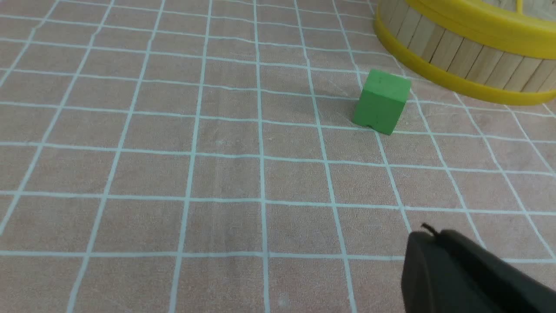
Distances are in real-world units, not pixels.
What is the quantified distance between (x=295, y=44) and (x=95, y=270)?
0.28m

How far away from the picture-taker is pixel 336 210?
0.26 m

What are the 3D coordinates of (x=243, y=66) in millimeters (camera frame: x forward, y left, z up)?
(354, 33, 86)

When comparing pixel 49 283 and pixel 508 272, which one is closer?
pixel 508 272

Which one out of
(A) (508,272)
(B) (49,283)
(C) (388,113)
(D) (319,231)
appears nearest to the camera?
(A) (508,272)

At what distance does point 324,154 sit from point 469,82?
175 millimetres

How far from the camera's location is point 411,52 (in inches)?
15.17

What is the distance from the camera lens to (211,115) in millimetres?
303

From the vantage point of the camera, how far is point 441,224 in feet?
0.87

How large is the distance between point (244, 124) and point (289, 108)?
44 millimetres

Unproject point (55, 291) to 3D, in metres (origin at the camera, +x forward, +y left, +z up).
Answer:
(0.197, 0.112, -0.065)

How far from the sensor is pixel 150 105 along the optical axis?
30.0 cm

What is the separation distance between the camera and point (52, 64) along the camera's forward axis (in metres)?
0.32

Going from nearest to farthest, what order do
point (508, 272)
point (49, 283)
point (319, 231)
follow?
point (508, 272), point (49, 283), point (319, 231)

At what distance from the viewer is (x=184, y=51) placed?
1.166 feet

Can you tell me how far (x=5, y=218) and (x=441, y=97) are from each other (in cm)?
35.0

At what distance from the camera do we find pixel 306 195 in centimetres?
26.4

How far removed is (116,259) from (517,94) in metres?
0.36

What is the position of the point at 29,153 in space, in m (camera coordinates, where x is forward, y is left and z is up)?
(0.252, 0.160, 0.005)

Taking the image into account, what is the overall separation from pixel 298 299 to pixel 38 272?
0.14 m

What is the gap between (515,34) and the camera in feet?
1.07

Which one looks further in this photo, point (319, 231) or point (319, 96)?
point (319, 96)

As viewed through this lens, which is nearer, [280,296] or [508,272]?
[508,272]
